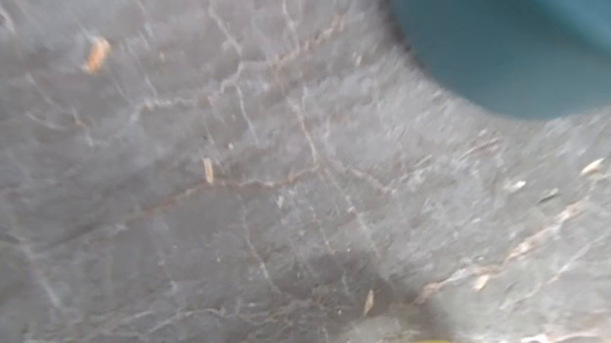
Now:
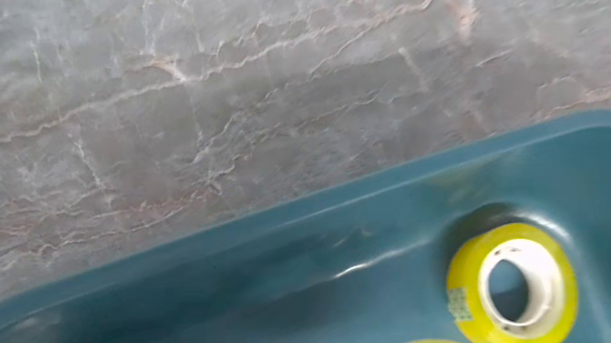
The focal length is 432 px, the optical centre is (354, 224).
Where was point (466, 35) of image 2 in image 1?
out of view
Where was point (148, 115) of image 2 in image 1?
out of view
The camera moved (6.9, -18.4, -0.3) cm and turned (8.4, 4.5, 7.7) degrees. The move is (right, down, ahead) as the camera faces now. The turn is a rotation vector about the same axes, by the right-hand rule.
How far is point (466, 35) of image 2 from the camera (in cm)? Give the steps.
In image 1: out of view, so can't triangulate
Depth by eye ≈ 21.2 cm
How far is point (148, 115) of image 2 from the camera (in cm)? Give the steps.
In image 1: out of view, so can't triangulate
Depth by eye ≈ 17.2 cm
